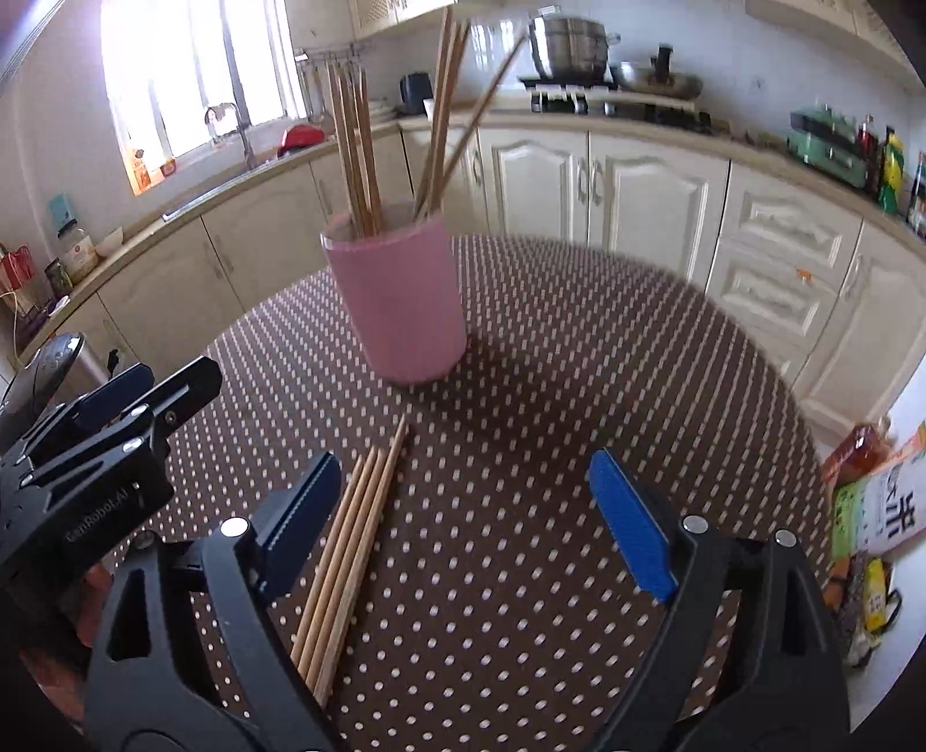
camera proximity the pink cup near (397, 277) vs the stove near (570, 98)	pink cup
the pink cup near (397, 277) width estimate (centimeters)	7
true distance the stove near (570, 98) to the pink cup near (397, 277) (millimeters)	1166
